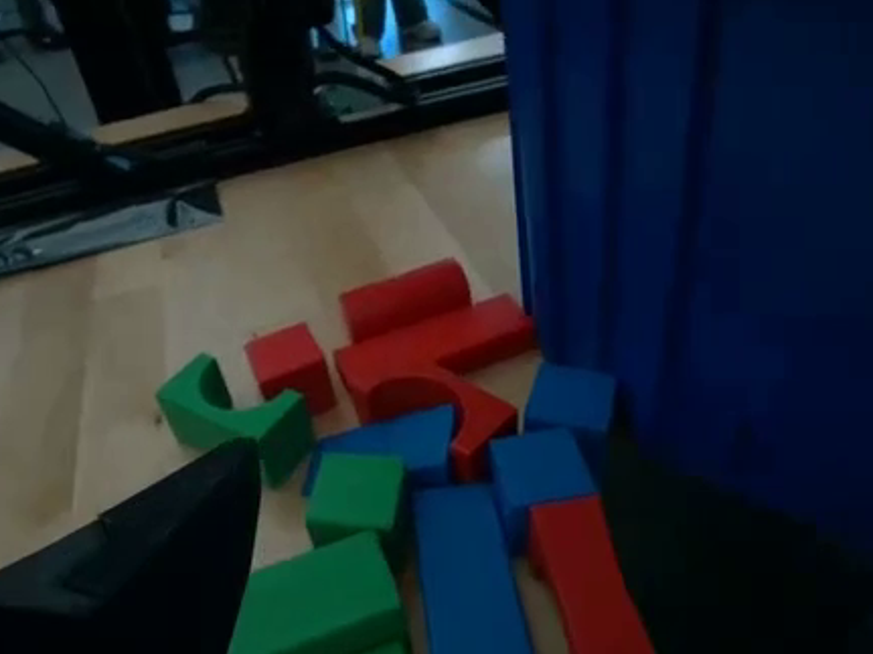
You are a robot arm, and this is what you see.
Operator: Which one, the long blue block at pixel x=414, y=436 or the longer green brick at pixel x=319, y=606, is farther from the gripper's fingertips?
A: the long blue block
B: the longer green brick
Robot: A: the long blue block
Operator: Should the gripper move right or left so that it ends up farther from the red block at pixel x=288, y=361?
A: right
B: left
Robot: A: right
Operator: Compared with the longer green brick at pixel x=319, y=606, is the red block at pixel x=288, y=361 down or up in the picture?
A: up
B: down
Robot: A: up
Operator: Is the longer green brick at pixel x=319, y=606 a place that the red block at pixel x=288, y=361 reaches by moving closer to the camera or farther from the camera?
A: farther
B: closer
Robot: B: closer
